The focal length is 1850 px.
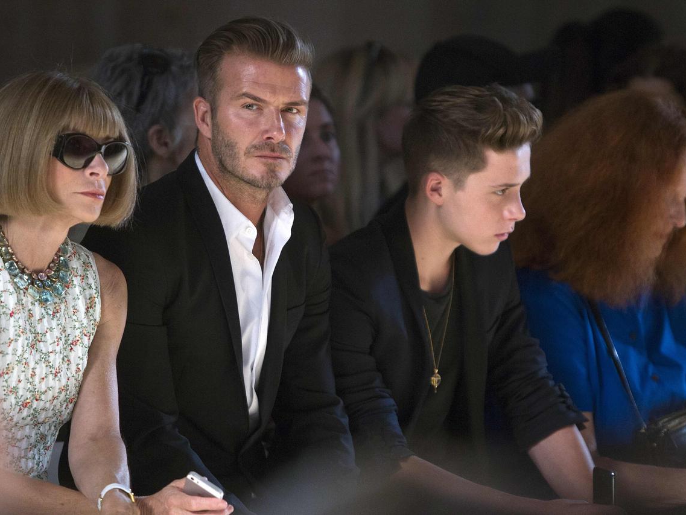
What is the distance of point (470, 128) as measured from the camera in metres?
4.64

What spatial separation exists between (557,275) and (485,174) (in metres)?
0.53

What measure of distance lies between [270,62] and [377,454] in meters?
0.96

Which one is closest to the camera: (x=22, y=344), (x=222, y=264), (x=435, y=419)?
(x=22, y=344)

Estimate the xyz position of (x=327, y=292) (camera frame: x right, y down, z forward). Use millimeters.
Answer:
(-37, 83, 4379)

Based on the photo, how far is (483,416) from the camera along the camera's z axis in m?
4.79

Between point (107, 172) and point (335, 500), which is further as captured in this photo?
point (335, 500)

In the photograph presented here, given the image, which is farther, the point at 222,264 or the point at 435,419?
the point at 435,419

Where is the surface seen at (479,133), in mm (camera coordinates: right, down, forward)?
(341, -308, 4601)

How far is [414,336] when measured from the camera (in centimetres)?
458

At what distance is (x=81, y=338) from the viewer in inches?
136

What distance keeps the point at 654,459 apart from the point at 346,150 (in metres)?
2.33

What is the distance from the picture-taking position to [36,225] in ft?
10.8

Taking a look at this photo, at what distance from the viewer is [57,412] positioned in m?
3.44

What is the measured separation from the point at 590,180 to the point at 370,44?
6.42 feet

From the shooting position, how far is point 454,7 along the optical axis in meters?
7.80

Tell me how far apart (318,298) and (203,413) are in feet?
1.71

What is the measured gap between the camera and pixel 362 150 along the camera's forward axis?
6.77m

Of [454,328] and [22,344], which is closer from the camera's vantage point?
[22,344]

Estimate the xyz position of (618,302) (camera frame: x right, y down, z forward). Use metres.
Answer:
(0.75, 0.12, 5.04)

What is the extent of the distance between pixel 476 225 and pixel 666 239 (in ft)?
2.93

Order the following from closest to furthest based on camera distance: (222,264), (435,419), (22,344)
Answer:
(22,344) < (222,264) < (435,419)

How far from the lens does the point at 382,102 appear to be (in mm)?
6701
